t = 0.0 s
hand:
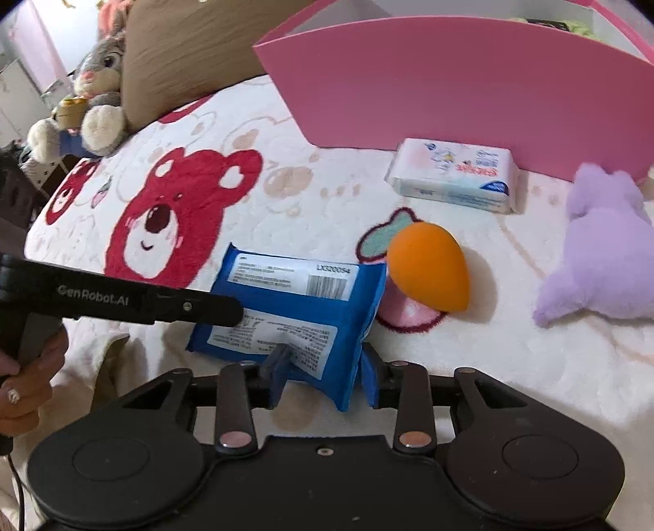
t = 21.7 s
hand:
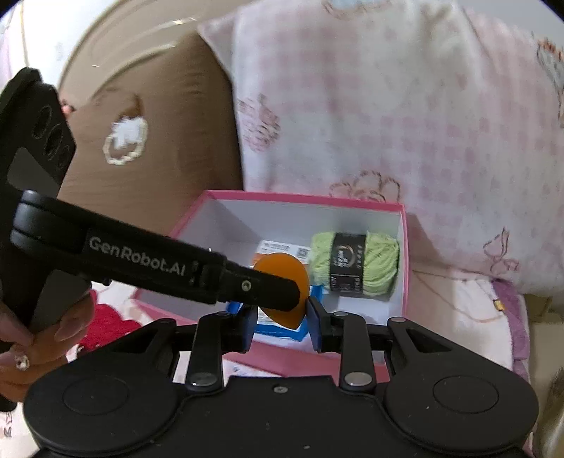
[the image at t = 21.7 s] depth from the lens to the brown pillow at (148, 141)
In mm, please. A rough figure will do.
352 millimetres

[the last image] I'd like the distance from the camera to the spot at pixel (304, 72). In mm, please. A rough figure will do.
242 millimetres

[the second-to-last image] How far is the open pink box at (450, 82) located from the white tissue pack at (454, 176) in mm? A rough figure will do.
57 millimetres

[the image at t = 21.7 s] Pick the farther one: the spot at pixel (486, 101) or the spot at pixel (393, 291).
the spot at pixel (393, 291)

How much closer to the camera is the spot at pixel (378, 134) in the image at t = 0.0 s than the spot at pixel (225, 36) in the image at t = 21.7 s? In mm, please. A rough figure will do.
63 millimetres

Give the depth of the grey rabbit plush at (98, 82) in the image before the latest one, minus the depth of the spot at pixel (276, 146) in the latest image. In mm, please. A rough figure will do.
139 millimetres

